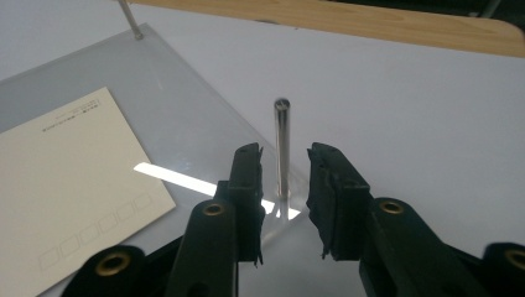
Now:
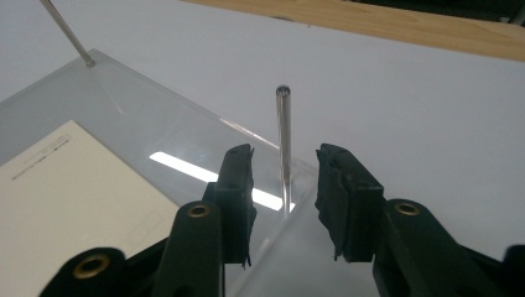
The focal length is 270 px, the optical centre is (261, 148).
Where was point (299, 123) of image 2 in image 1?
[295, 127]
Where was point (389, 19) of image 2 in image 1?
[374, 18]
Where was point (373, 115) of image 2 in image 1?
[370, 116]
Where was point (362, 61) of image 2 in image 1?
[353, 61]
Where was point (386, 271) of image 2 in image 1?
on the gripper
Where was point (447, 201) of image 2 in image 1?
[455, 199]
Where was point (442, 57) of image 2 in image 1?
[432, 54]
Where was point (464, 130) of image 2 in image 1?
[463, 126]
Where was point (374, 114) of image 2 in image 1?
[371, 114]
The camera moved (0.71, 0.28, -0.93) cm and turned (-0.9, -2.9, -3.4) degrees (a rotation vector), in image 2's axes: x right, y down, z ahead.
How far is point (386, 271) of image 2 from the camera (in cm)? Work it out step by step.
Same point in image 1: it moves with the camera, so can't triangulate
Depth by eye ≈ 6.7 cm
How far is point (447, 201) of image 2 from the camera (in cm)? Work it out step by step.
Same point in image 1: (455, 199)
Lens distortion: small
Corrected for the turn = (455, 199) rotated by (0.9, 2.9, 3.4) degrees = (472, 209)
Disparity in x = 472 − 447 = 25 px
Pixels from centre = 472 − 261 = 211 px
Depth = (focal length × move right − pixels from centre × move ahead) ÷ disparity = (270 × 0.71 − 211 × (-0.93)) ÷ 25 = (191.7 − (-196.23)) ÷ 25 = 387.93 ÷ 25 = 15.5 cm
